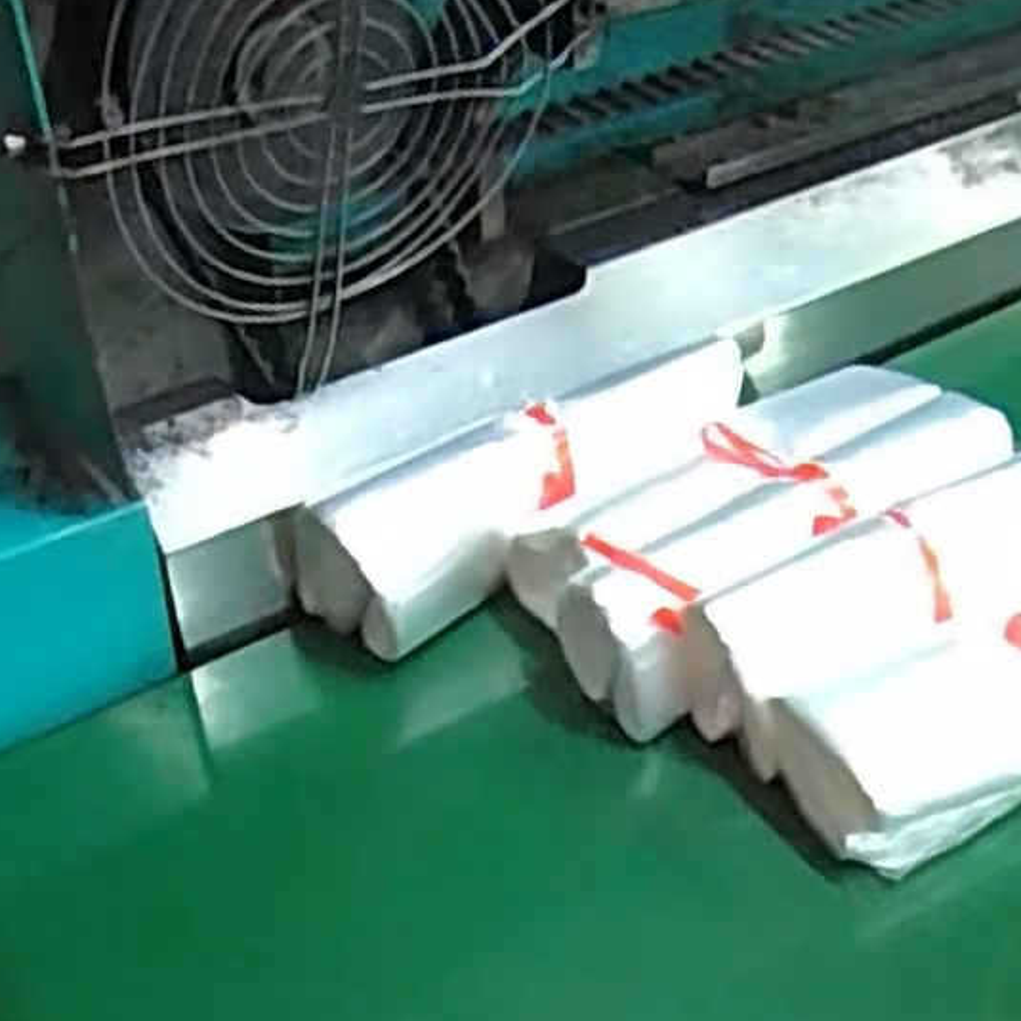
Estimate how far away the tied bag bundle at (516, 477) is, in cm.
58.9
